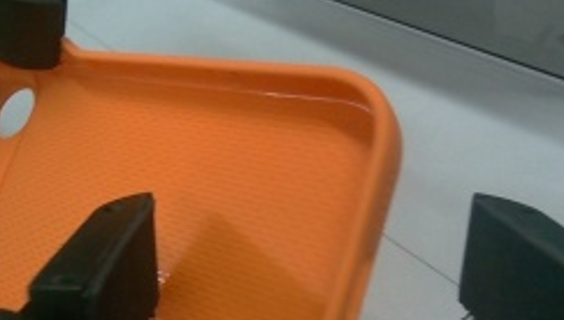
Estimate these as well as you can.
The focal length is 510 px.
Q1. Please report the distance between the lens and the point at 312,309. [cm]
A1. 10.1 centimetres

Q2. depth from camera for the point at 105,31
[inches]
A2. 13.2 inches

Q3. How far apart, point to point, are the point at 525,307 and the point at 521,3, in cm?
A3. 14.3 centimetres

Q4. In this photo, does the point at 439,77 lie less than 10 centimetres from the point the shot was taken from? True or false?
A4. false

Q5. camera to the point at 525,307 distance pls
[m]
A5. 0.079 metres

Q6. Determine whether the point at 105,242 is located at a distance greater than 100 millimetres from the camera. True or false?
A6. false

